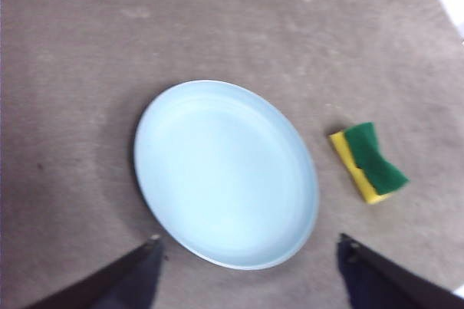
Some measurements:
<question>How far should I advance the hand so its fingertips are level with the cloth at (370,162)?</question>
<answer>32.7 centimeters</answer>
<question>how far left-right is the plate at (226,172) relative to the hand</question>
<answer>left 2.8 centimeters</answer>
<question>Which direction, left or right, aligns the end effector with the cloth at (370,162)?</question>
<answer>right</answer>
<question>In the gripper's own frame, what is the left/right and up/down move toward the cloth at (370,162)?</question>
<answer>right 15.3 centimeters, down 7.2 centimeters</answer>
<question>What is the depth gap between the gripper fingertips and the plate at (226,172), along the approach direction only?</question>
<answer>24.7 centimeters</answer>
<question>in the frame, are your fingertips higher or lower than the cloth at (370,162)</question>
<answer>lower</answer>
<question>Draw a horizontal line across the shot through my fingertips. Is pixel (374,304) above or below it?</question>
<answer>below</answer>
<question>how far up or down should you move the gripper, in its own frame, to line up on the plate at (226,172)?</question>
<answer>down 5.6 centimeters</answer>
